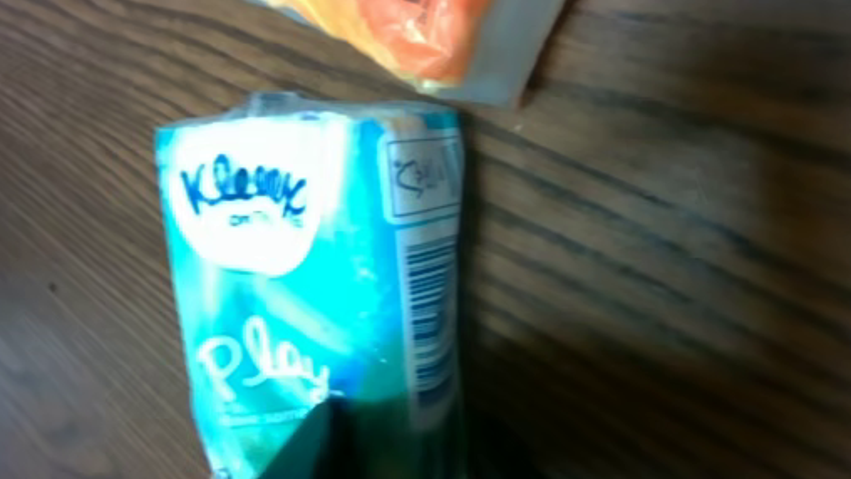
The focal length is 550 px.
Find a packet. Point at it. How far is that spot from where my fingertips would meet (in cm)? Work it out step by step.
Where the fingertips would meet: pixel (421, 435), depth ≈ 9.5 cm
Packet: pixel (310, 186), depth ≈ 7.8 cm
Ahead = object depth - fingertip depth = 7.8 - 9.5 = -1.7 cm
Right of the fingertips ≈ -1.6 cm
Down from the fingertips ≈ -4.2 cm
Distance = √(ahead² + right² + down²) = √((-1.7)² + (-1.6)² + (-4.2)²) = 4.8 cm
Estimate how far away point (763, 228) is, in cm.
7.2
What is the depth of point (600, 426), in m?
0.087
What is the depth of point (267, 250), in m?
0.083
